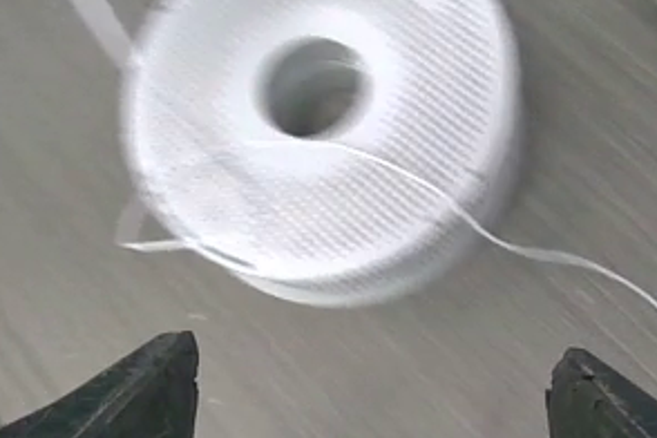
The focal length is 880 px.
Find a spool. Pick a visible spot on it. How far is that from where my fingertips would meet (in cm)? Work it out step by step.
Where the fingertips would meet: pixel (369, 364), depth ≈ 14.9 cm
Spool: pixel (405, 36), depth ≈ 43.4 cm
Forward = object depth - fingertip depth = 43.4 - 14.9 = 28.5 cm
Right of the fingertips ≈ 1.3 cm
Down from the fingertips ≈ -12.8 cm
Straight-line distance = √(forward² + right² + down²) = √(28.5² + 1.3² + (-12.8)²) = 31.3 cm
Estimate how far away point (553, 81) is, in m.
0.486
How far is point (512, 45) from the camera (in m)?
0.495
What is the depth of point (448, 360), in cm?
46.0
